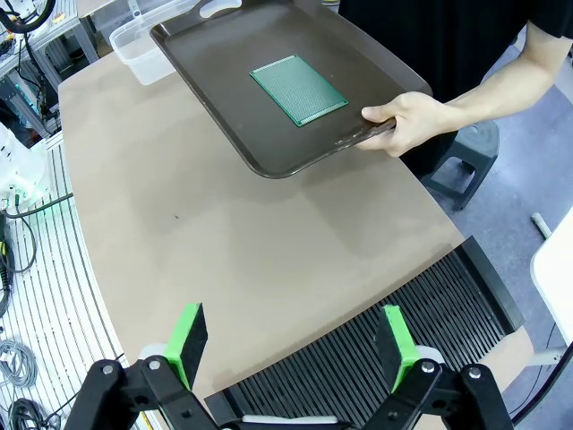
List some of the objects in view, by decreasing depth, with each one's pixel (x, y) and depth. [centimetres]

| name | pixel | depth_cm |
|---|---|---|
| gray plastic stool | [477, 144] | 115.9 |
| clear plastic container | [132, 41] | 68.5 |
| white chair | [551, 266] | 49.0 |
| black ridged panel | [457, 307] | 45.3 |
| green perforated circuit board | [300, 90] | 42.9 |

